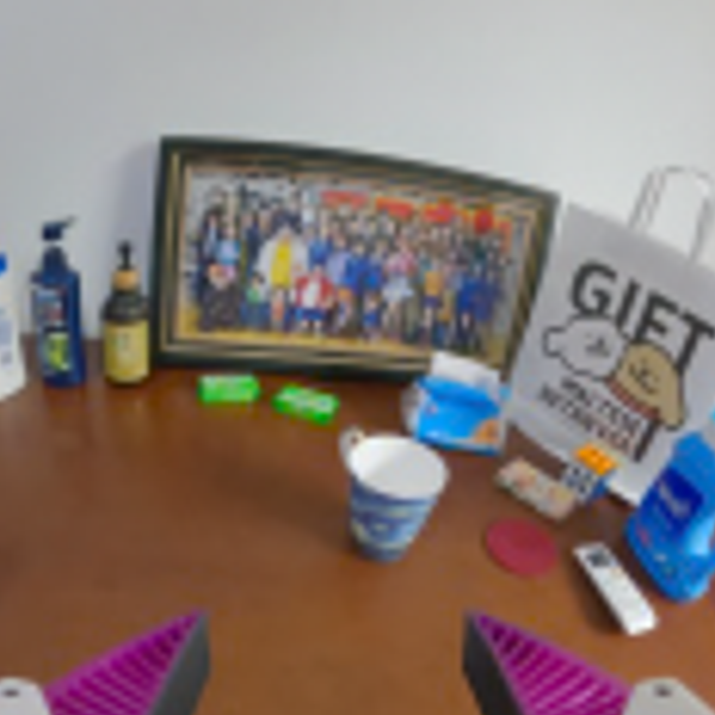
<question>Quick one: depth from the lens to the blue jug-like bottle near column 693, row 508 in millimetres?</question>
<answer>508</answer>
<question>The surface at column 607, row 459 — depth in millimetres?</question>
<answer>660</answer>
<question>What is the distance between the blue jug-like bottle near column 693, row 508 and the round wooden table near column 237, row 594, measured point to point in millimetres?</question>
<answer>503</answer>
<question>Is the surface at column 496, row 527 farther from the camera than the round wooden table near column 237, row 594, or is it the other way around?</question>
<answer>surface at column 496, row 527</answer>
